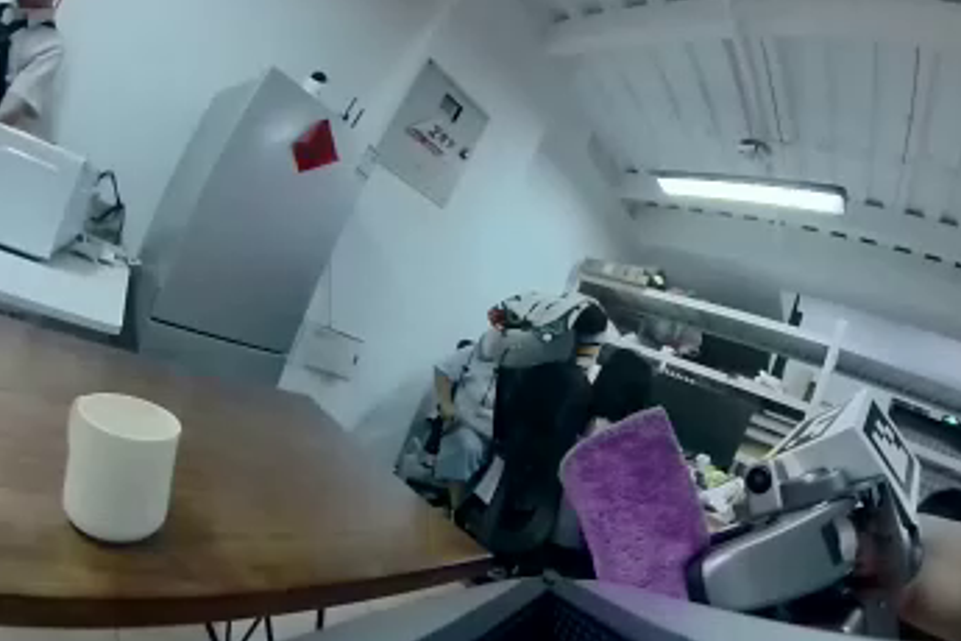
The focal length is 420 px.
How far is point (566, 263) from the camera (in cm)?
321.6
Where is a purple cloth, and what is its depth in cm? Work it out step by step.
Pixel: (628, 483)
Opposite edges: (585, 535), (694, 493)
Span in the image = √((694 − 585)² + (535 − 493)²) = 117 px
Physical span ≈ 4.8 cm
Depth = focal length × physical span / span in the image = 420 × 4.8 / 117 = 17.2 cm
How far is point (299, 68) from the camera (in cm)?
140.1
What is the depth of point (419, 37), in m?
1.704
